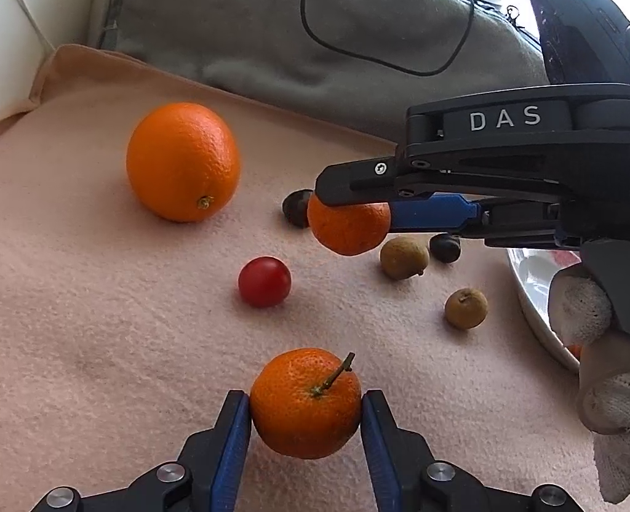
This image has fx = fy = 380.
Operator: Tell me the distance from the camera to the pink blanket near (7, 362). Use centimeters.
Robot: 10.5
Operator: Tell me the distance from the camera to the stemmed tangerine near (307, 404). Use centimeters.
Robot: 10.3
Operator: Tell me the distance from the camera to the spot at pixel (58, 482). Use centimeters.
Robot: 8.4
